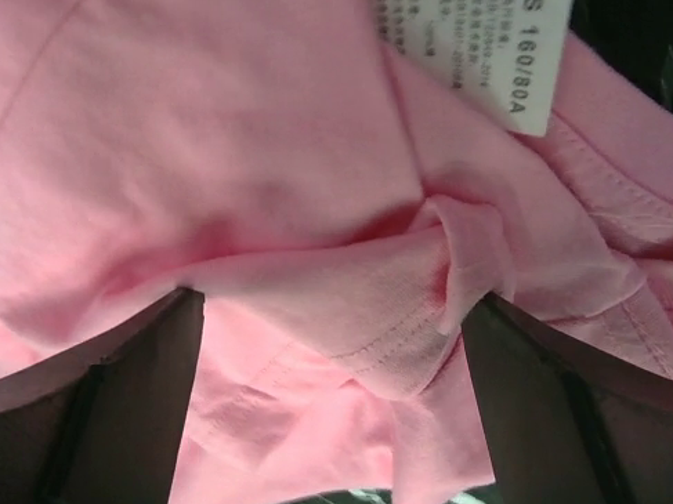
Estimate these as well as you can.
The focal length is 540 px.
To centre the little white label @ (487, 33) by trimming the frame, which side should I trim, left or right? Left.
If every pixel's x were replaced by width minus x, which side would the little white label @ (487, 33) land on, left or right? Left.
